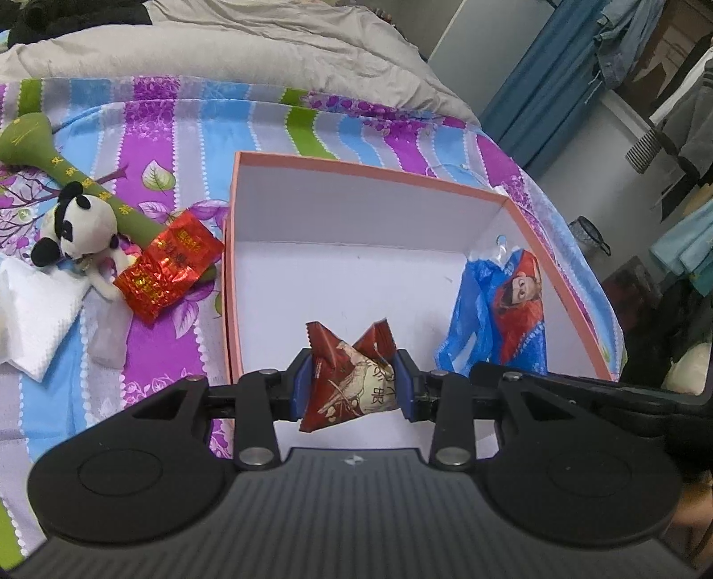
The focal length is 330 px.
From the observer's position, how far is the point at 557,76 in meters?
1.540

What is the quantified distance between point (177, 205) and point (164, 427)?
33.3 cm

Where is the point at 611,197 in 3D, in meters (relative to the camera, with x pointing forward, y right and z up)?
(1.593, 1.610, 0.522)

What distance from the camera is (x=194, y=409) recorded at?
7.4cm

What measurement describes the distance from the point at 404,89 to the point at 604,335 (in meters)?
0.653

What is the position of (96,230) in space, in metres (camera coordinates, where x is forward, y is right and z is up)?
(0.224, -0.226, 0.043)

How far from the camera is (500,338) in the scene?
0.715ft

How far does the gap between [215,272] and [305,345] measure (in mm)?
112

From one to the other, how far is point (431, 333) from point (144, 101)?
19.54 inches

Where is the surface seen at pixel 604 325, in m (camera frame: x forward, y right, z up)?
(0.500, 0.473, -0.086)

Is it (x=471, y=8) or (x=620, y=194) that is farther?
(x=620, y=194)

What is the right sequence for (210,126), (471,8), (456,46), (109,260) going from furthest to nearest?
(456,46) > (471,8) > (210,126) > (109,260)

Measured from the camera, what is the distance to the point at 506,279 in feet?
0.779

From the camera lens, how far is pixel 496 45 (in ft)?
5.006

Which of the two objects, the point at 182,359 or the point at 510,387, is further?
the point at 182,359

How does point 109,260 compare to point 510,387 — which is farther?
point 109,260

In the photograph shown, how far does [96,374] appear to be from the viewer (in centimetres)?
20.8

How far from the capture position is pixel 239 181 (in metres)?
0.276

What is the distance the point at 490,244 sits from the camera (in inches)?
16.81

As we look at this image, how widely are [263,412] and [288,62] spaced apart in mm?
590

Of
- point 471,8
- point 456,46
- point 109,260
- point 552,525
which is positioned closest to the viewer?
point 552,525

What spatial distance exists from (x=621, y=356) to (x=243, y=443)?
707mm

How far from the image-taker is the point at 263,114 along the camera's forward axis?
0.458 meters
